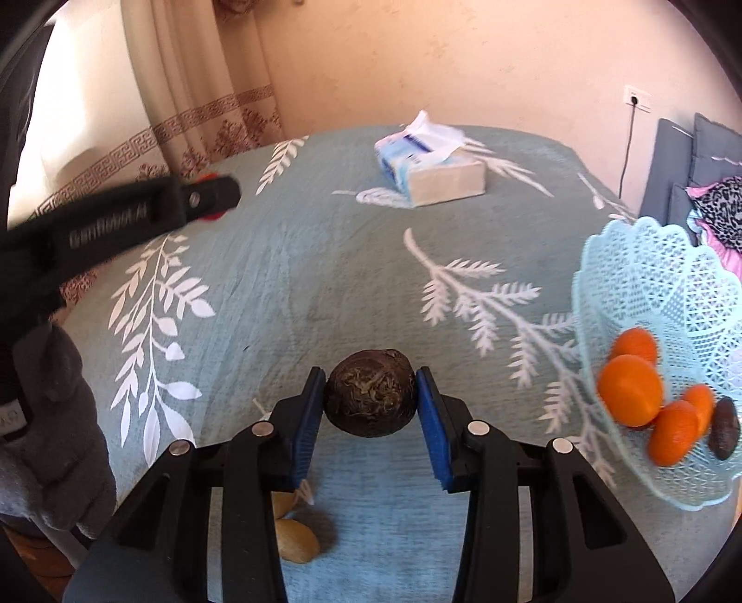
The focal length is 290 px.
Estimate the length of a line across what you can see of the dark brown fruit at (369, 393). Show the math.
True span ≈ 3.7 cm
Edges: (368, 349), (371, 437)
Apparent span = √((371 - 368)² + (437 - 349)²) = 88 px
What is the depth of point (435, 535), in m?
0.106
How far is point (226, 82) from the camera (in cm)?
52.1
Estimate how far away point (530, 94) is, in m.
0.714
